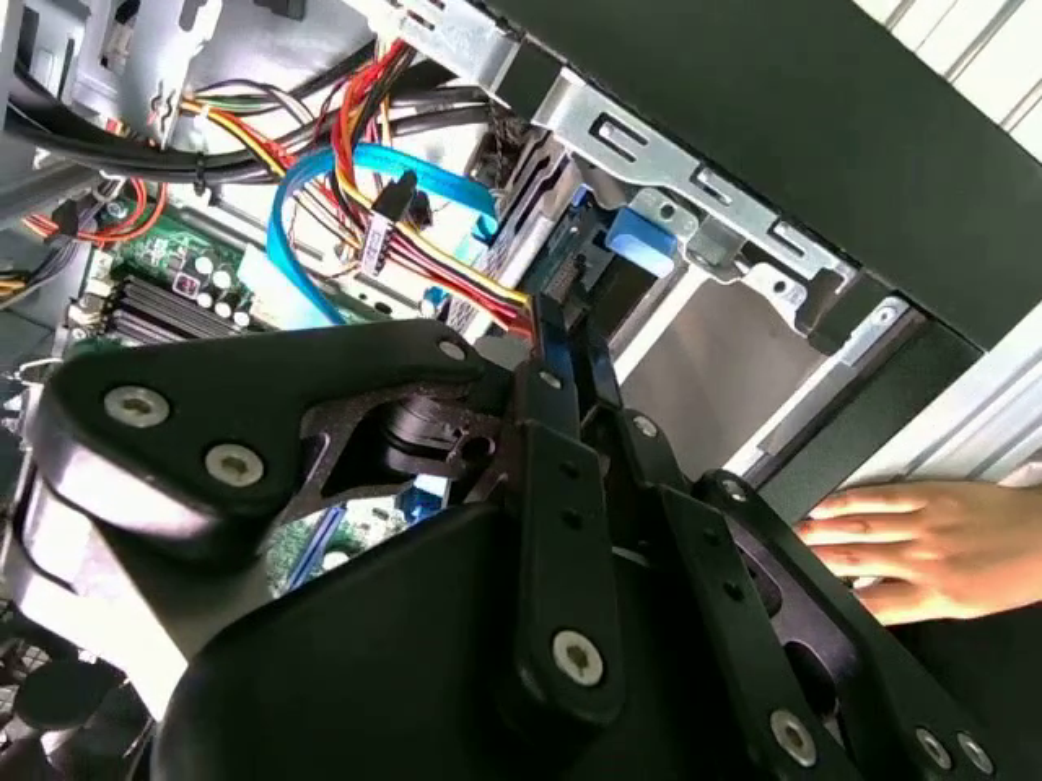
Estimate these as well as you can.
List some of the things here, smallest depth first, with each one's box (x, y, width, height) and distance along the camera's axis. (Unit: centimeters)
- black cable: [8, 65, 104, 78], 17.8 cm
- black cable: [392, 85, 96, 24], 21.5 cm
- black cable: [391, 106, 101, 32], 21.9 cm
- black cable: [5, 111, 265, 73], 23.0 cm

